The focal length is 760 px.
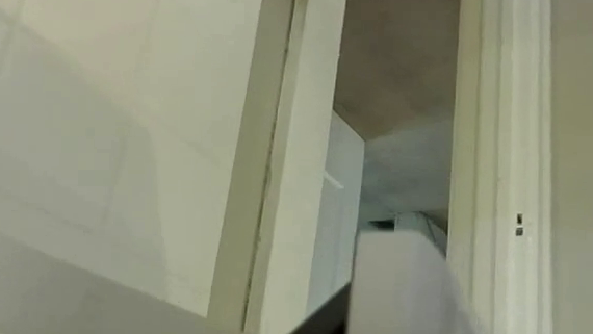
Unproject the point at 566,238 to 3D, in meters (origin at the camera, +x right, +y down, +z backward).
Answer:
(0.568, 0.151, -1.564)

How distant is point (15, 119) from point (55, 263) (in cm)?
37.5

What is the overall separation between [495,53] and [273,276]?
119.1 centimetres

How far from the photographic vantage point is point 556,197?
5.295ft

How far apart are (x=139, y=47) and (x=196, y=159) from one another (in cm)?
10.6

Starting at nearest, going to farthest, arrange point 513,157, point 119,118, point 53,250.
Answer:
point 53,250 < point 119,118 < point 513,157

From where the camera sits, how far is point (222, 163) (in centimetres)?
69.8

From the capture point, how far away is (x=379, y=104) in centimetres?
285.2

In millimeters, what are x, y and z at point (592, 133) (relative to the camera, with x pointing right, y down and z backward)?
(643, -73, -1621)

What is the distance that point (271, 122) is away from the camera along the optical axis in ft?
2.553

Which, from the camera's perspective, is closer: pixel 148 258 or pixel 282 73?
pixel 148 258

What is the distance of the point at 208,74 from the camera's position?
0.696m

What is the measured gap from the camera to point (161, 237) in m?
0.617

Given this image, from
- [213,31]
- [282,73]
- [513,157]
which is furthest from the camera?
[513,157]

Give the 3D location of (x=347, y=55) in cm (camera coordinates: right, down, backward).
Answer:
(17.7, -37.6, -259.3)

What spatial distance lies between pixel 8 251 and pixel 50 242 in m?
0.383

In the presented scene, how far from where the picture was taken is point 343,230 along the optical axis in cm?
289.7

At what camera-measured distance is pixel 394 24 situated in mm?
2401

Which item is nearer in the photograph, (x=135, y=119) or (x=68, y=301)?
(x=68, y=301)

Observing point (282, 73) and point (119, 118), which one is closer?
point (119, 118)

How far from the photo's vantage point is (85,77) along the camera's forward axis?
1.886 ft

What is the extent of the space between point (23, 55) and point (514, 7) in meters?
1.435

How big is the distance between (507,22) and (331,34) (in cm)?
100.4
